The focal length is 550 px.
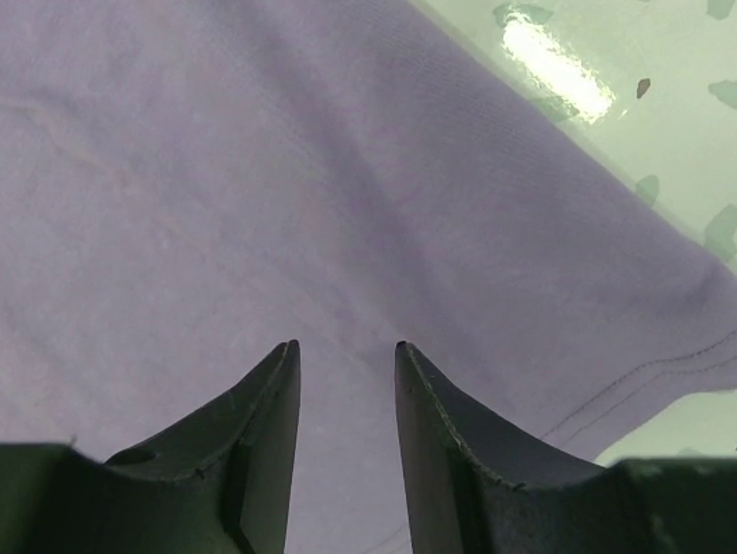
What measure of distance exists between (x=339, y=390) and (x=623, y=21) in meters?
0.15

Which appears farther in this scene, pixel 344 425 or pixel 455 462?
pixel 344 425

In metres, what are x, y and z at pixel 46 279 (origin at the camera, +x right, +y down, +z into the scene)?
(-0.124, 0.001, 0.205)

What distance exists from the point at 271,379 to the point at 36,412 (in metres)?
0.18

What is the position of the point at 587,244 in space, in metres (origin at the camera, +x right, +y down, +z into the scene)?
(0.069, -0.010, 0.174)

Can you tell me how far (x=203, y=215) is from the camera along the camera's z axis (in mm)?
186

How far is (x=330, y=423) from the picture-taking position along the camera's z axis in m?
0.22

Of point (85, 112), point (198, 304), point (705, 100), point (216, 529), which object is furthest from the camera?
point (198, 304)

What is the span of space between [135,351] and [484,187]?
0.15m

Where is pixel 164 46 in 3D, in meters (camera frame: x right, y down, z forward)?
(-0.062, -0.070, 0.164)

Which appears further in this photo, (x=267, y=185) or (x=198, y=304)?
(x=198, y=304)

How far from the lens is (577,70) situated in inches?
6.07

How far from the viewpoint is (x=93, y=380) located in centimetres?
22.3

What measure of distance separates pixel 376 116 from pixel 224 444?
0.380 ft

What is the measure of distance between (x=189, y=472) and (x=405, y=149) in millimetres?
128

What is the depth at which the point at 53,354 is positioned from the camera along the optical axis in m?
0.22

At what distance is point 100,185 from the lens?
0.610 feet

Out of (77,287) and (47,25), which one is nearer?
(47,25)

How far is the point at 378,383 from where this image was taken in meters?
0.21

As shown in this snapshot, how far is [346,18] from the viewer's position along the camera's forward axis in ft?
0.51

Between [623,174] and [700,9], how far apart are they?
0.04 meters

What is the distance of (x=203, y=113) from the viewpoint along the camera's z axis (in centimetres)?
17.1

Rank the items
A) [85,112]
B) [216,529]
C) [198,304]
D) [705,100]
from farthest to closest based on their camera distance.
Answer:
1. [198,304]
2. [85,112]
3. [705,100]
4. [216,529]
